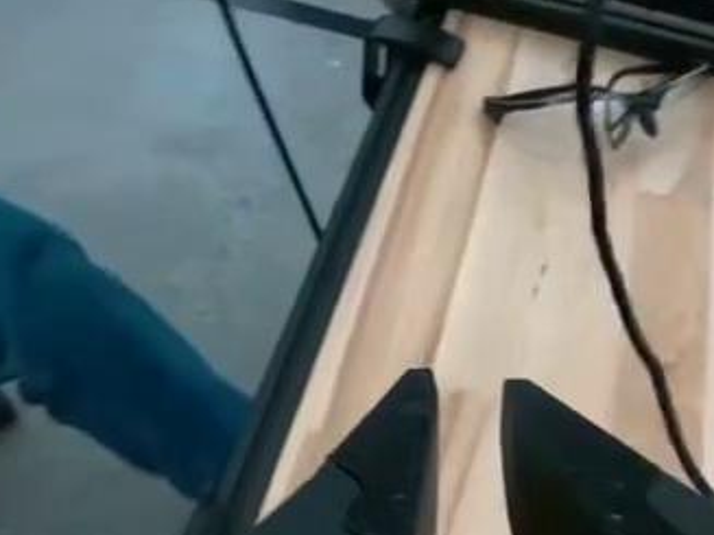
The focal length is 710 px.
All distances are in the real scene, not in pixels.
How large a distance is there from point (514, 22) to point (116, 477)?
2.838 feet

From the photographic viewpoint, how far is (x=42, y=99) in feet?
4.705

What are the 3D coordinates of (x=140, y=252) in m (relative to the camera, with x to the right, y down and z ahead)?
(-0.372, -0.026, 1.253)

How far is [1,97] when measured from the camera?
1433 millimetres

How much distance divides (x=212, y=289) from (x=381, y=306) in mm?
903

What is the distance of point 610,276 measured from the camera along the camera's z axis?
1.176 feet

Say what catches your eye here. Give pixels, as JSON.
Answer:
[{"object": "strand", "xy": [612, 260]}]

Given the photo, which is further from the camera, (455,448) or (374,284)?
(374,284)

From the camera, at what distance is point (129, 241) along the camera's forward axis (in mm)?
1264

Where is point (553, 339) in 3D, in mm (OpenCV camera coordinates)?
(97, 36, 343)

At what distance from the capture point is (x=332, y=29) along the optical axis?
5.177 feet

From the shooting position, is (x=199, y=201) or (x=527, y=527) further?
(x=199, y=201)

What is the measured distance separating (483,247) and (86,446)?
0.877 metres

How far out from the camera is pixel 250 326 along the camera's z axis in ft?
3.880

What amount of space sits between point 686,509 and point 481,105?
1.266 ft

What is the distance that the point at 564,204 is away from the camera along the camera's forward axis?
0.389 m

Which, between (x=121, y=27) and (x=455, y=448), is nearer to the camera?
(x=455, y=448)

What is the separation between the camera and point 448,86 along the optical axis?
436 millimetres
